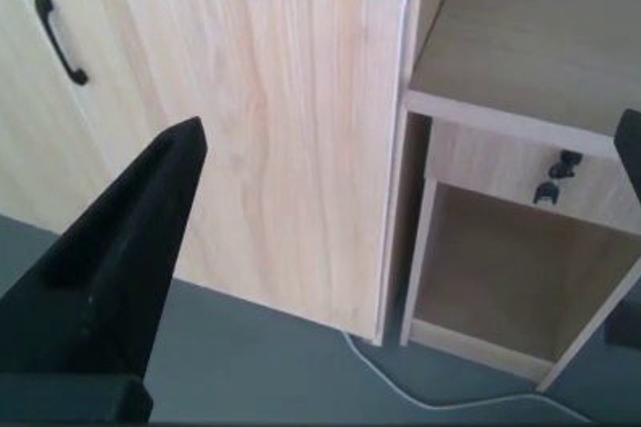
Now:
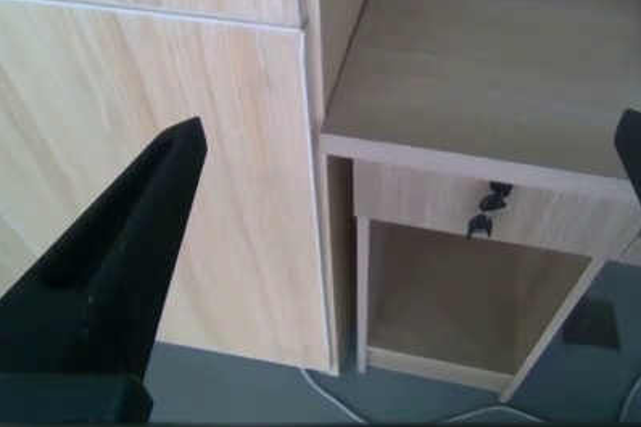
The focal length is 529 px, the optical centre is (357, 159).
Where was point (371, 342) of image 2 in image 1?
[417, 314]
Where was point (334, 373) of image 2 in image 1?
[377, 342]
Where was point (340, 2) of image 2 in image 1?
out of view
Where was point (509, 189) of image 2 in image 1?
[579, 159]
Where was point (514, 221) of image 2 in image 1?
[580, 193]
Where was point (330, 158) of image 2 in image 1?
[411, 115]
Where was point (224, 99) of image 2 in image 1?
[323, 50]
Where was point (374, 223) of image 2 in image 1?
[441, 186]
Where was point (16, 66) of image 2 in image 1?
[143, 8]
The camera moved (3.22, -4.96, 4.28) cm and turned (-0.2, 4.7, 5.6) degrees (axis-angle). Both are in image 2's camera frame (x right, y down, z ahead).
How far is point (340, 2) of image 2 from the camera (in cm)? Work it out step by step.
Same point in image 1: out of view, so can't triangulate
Depth by eye: about 48.0 cm
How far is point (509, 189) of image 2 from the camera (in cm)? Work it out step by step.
Same point in image 1: (579, 159)
Lens distortion: small
With the camera's turn undone = (579, 159) rotated by (0.2, -4.7, -5.6) degrees = (529, 138)
Disparity in y = 138 - 189 = -51 px
Pixels from centre = 138 - 159 = -21 px
Depth = (focal length * move down - pixels from centre * move ahead) / disparity = (529 * (-4.96) - (-21) * 4.28) / (-51) = (-2623.84 - (-89.88)) / (-51) = -2533.96 / (-51) = 49.7 cm
